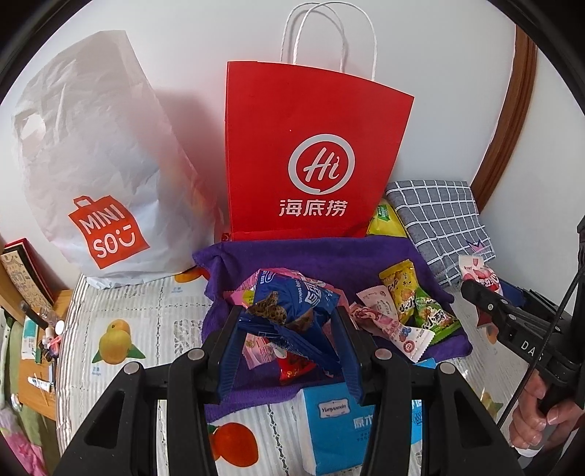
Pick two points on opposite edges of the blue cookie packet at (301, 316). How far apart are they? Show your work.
True size ≈ 4.0 cm
Endpoints: (287, 350), (316, 284)
Apparent size = sqrt((316 - 287)^2 + (350 - 284)^2) = 72 px
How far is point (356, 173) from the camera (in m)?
0.269
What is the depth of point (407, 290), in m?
0.280
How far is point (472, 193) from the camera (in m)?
0.497
